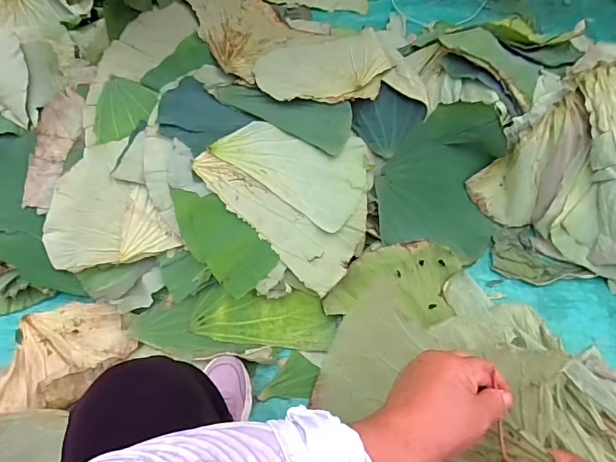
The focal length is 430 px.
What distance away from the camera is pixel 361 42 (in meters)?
1.010

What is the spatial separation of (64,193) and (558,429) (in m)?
0.875

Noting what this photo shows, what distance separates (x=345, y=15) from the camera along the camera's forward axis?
1.272 metres

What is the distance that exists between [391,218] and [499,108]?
29.7 centimetres

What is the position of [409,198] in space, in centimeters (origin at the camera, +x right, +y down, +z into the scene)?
(20.8, -6.7, 90.6)

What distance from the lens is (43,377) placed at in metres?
0.716

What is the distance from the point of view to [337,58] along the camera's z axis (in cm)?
98.1

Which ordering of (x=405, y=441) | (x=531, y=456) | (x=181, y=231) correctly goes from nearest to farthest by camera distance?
(x=405, y=441) → (x=531, y=456) → (x=181, y=231)

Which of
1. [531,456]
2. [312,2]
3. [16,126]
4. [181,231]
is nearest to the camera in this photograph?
[531,456]

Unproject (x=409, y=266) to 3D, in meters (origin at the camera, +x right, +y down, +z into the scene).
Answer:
(0.182, 0.064, 0.789)

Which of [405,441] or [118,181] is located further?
[118,181]

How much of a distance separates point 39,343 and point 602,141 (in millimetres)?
1071

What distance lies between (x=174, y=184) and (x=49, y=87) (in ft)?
1.151

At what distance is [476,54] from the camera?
896 mm

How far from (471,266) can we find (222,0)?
840 millimetres

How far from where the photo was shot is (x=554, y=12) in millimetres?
1285

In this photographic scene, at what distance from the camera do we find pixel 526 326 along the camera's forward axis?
75.9 centimetres

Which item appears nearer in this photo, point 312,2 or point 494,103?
point 494,103

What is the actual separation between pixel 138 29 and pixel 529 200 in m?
0.885

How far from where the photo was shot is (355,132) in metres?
0.943

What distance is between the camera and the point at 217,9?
1.020m

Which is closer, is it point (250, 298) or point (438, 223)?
point (250, 298)

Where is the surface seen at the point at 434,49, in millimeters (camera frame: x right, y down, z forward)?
(289, -413, 1004)
